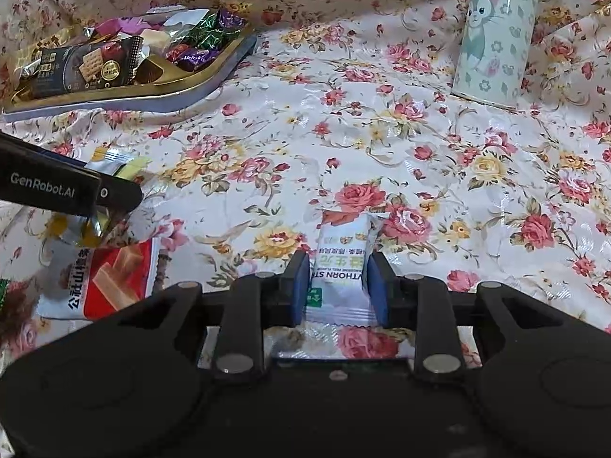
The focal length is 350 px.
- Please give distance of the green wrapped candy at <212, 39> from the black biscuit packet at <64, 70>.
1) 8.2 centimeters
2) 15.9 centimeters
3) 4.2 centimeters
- 2
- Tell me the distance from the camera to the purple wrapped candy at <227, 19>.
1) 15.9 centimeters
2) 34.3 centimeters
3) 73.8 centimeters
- 2
